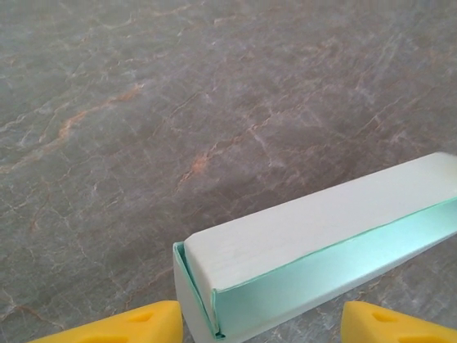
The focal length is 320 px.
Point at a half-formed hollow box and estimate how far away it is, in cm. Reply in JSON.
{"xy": [251, 272], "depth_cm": 10.3}
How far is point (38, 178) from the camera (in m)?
0.237
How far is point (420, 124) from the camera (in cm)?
34.9
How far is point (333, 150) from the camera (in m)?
0.306
